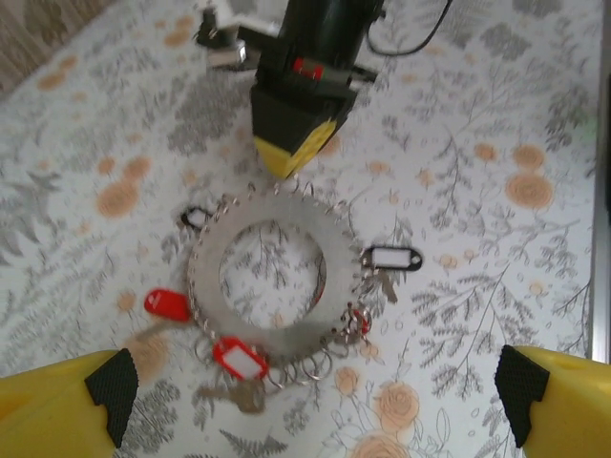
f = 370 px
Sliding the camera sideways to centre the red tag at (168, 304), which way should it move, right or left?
left

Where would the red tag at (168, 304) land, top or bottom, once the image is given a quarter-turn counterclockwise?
bottom

